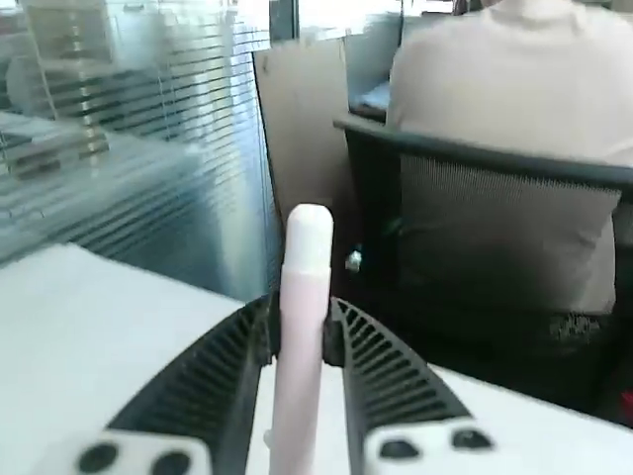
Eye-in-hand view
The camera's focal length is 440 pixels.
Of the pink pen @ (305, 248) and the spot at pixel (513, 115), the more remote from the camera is the spot at pixel (513, 115).
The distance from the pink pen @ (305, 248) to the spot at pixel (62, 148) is 0.73 meters.
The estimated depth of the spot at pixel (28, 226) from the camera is 0.70 meters.
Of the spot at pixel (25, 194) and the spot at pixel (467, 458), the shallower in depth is the spot at pixel (467, 458).
